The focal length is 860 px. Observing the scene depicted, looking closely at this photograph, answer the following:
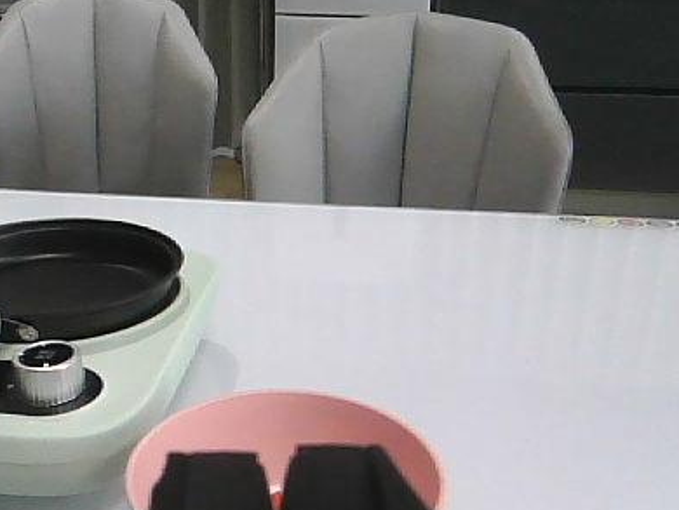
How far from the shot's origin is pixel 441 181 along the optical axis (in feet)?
4.38

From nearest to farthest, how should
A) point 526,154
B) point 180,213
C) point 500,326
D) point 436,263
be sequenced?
point 500,326, point 436,263, point 180,213, point 526,154

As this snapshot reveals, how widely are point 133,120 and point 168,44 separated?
0.568 ft

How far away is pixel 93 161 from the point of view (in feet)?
5.84

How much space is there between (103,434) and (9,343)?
0.10m

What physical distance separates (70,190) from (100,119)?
163 mm

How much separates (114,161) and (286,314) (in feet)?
4.09

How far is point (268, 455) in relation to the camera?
1.346 ft

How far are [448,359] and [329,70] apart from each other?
830mm

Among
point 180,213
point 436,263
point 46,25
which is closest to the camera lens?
point 436,263

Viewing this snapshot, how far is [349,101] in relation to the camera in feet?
4.40

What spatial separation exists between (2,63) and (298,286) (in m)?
1.20

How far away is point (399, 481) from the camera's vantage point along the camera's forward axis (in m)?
0.10

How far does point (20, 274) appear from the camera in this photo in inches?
21.65

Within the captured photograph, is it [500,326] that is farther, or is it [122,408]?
[500,326]

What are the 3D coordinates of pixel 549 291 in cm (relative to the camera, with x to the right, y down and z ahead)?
(16.8, 3.0, 71.1)

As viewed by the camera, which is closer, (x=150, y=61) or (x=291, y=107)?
(x=291, y=107)

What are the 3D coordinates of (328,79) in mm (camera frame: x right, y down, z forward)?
(-18, -271, 1335)

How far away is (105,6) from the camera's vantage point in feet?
5.75

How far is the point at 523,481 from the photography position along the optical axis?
46.0cm

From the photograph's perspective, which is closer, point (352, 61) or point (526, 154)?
point (526, 154)

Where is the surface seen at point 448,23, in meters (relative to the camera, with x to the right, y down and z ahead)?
(0.164, -0.354, 1.352)

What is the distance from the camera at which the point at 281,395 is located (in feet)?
1.36
